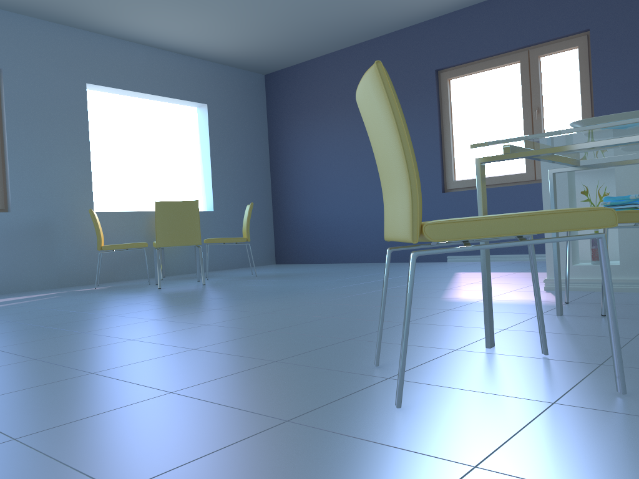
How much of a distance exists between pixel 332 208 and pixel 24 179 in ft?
10.7

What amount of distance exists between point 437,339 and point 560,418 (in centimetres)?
78

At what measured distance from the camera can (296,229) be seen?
23.1ft

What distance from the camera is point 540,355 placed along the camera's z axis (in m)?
1.48

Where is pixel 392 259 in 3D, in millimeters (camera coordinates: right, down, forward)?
(810, 217, 6111)

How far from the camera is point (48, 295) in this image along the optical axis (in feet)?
14.5

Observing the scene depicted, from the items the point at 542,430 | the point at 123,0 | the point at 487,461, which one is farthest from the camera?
the point at 123,0

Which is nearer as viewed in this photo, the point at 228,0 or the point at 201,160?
the point at 228,0

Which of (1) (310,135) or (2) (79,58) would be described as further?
(1) (310,135)

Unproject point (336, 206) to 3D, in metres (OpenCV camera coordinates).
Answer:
(0.20, -0.40, 6.60)

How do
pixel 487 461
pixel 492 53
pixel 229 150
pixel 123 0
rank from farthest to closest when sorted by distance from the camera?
pixel 229 150 > pixel 492 53 > pixel 123 0 > pixel 487 461

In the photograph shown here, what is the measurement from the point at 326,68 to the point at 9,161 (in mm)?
3566

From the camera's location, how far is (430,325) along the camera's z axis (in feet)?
6.71

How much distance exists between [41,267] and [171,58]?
269 cm

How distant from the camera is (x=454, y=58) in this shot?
5527 millimetres

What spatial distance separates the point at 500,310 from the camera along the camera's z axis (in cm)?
229

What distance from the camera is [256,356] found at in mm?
1681

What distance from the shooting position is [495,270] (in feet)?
14.2

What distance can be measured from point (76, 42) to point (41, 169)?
1316mm

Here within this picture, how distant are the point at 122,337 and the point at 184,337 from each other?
0.93ft

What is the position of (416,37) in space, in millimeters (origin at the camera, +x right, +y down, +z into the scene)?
(1016, -2121, 5795)

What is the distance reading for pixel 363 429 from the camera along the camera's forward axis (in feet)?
3.30

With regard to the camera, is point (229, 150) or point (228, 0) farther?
point (229, 150)
